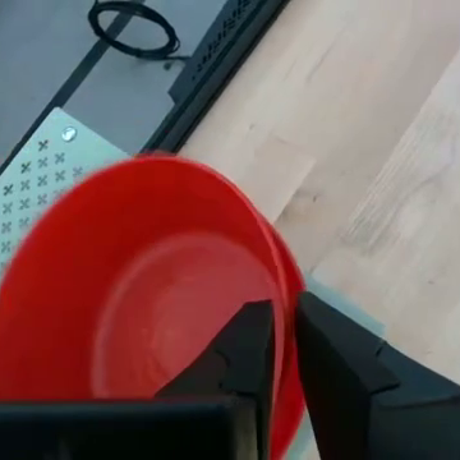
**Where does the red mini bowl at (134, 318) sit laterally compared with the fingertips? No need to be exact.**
Best guess: 5cm to the left.

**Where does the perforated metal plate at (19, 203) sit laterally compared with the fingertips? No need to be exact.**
Best guess: 13cm to the left.

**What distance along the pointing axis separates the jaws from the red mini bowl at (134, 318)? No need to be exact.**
About 4cm.

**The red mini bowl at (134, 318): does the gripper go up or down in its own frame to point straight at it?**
It's down.

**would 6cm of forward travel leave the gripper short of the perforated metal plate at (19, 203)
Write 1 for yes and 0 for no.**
1

